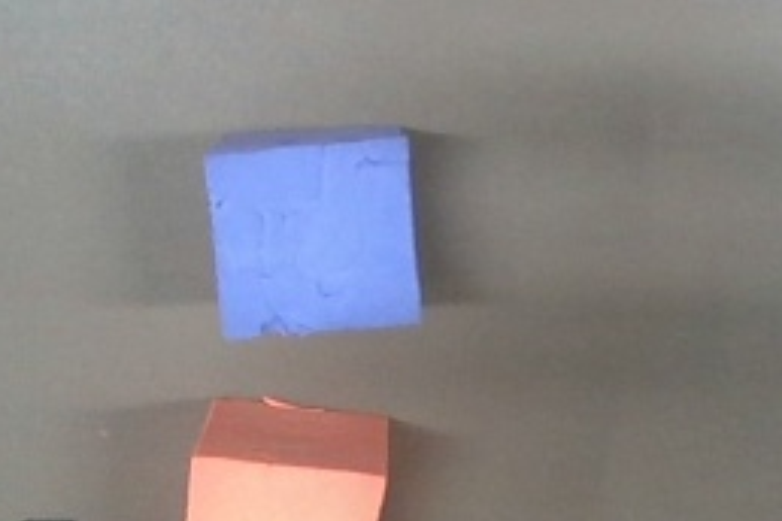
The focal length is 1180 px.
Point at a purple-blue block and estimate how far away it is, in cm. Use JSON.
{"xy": [307, 204], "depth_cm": 36.1}
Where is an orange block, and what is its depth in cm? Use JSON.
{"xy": [289, 483], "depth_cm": 36.9}
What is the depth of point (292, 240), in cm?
36.2
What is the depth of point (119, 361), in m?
0.418
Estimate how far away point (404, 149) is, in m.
0.363
